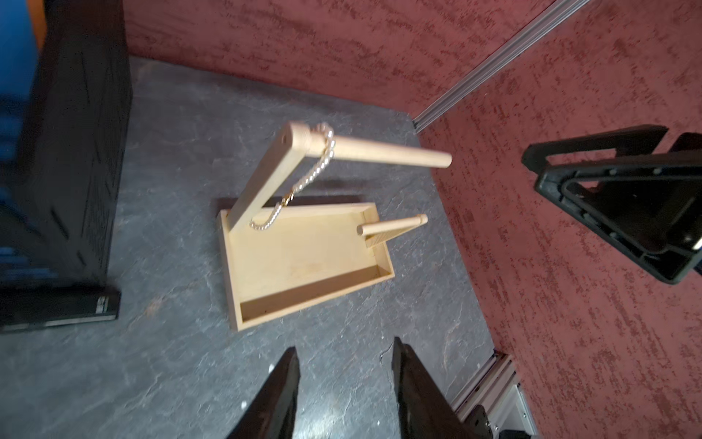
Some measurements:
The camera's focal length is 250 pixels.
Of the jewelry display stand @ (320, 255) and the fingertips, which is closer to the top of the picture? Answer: The jewelry display stand @ (320, 255)
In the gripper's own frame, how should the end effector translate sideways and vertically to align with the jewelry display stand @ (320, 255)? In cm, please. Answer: Left by 5.0 centimetres / down by 17.2 centimetres
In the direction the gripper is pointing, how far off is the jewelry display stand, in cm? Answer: 31.2 centimetres
